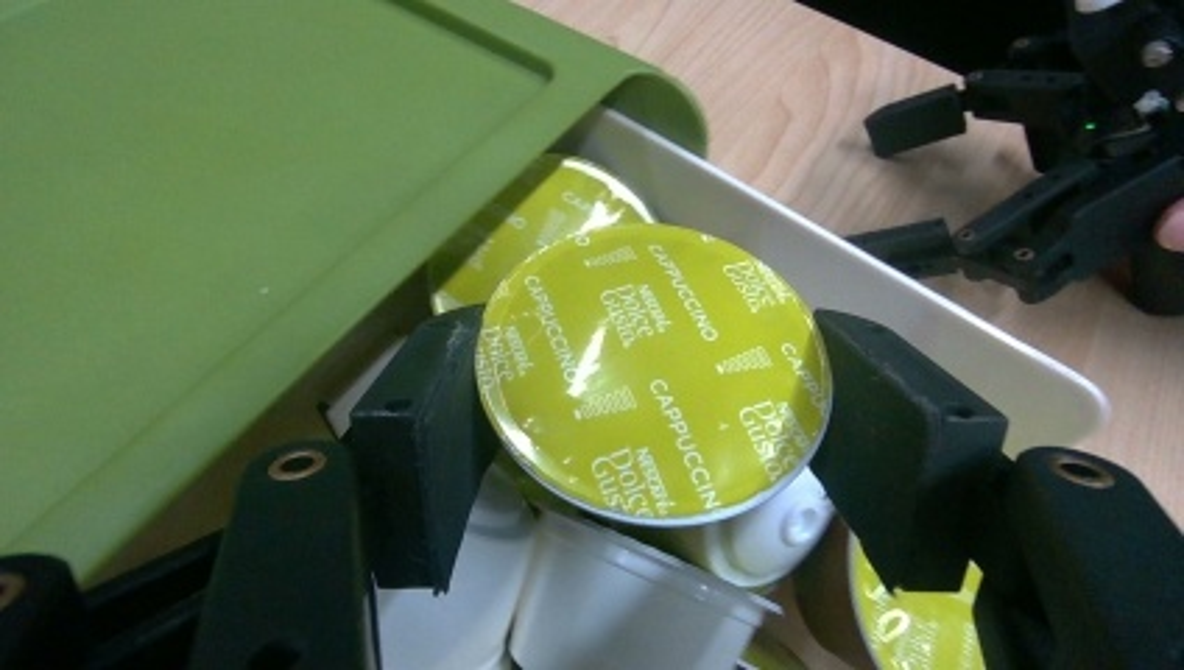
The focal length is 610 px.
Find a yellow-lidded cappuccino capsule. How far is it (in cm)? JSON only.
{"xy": [565, 199], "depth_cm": 13.3}
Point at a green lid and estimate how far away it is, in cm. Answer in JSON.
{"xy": [258, 146], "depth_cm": 10.5}
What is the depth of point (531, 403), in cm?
7.8
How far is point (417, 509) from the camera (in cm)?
7.1
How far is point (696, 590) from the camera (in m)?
0.100
